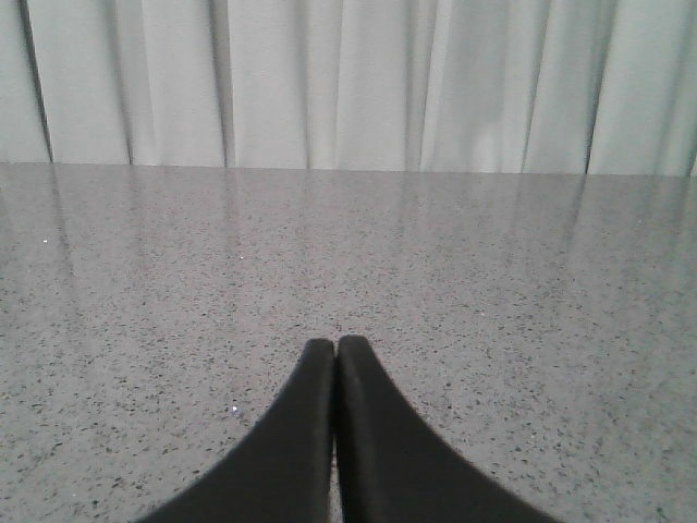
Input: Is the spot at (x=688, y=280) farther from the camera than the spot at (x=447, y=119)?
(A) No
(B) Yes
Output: (A) No
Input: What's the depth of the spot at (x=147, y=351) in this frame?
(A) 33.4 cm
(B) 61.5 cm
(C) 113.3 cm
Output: (A) 33.4 cm
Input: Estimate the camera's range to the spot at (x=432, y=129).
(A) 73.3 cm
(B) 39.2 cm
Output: (A) 73.3 cm
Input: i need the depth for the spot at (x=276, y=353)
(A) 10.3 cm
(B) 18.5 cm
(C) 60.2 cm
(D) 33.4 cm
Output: (D) 33.4 cm
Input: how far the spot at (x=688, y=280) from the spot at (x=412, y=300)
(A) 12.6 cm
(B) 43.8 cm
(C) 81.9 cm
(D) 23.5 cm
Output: (D) 23.5 cm
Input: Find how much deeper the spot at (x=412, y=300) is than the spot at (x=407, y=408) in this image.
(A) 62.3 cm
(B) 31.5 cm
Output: (B) 31.5 cm
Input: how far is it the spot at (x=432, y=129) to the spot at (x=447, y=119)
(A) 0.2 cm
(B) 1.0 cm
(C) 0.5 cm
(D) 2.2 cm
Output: (D) 2.2 cm
